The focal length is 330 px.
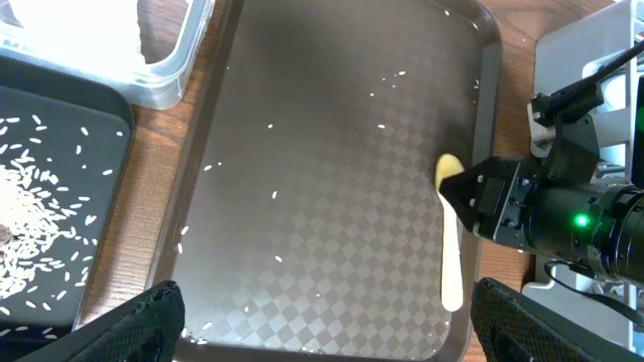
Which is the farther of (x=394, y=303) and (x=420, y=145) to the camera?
(x=420, y=145)

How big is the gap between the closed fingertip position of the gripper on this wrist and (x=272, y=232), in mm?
194

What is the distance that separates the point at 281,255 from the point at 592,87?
0.271 meters

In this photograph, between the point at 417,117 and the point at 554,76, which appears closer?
the point at 417,117

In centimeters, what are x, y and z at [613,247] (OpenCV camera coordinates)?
(16.5, 3.8, 18.4)

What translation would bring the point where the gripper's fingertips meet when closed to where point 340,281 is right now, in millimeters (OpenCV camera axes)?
(16, 58, 205)

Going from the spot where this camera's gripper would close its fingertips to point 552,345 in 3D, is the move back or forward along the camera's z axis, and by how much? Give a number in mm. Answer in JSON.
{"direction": "back", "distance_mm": 34}

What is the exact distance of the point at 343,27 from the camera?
326mm

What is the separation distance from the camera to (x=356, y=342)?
0.985ft

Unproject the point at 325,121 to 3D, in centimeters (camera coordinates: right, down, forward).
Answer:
(0.1, -5.7, 31.0)

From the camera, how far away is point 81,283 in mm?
233

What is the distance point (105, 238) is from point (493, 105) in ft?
1.326

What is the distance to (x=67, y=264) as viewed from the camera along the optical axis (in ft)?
0.759

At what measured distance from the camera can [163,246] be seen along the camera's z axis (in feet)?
0.835

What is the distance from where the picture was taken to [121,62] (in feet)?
0.596

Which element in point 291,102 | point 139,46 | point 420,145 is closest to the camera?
point 139,46

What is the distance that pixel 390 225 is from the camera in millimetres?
323

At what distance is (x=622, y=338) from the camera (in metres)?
0.281

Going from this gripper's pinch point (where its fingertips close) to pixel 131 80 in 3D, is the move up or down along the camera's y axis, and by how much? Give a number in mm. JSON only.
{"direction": "up", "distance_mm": 94}

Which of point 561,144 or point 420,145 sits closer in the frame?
point 561,144

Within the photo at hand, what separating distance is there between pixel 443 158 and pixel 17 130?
36.4cm

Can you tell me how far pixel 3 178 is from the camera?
0.735ft

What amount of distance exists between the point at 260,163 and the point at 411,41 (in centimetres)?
21.2

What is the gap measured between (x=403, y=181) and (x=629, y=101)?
0.231 metres

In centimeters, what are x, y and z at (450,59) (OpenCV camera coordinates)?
(14.2, -13.8, 36.7)

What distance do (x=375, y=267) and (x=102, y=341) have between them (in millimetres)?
270

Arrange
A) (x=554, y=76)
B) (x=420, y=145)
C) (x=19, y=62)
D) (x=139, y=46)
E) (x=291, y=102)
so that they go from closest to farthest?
(x=19, y=62)
(x=139, y=46)
(x=291, y=102)
(x=420, y=145)
(x=554, y=76)
